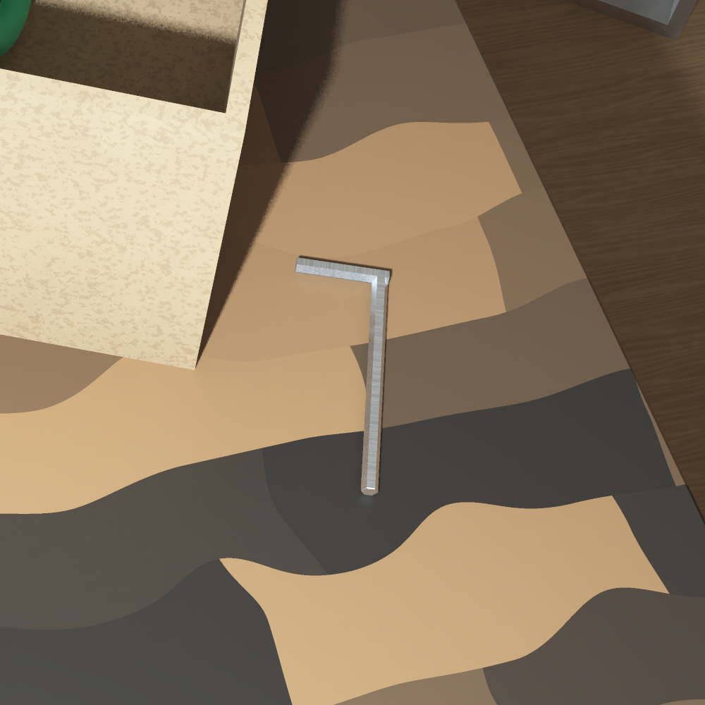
What distance is the spot at (583, 495) from the camera at in centimeters?

~57.5 cm

What is the distance between the camera and the hex key located at (374, 356) in centimeters?

~58.2 cm

What's the spatial distance between the spot at (234, 642) and the hex key located at (374, 356) in centimeters?

~10.8 cm

In this picture, how far from the camera is the spot at (535, 701) in centimeters?

~53.4 cm

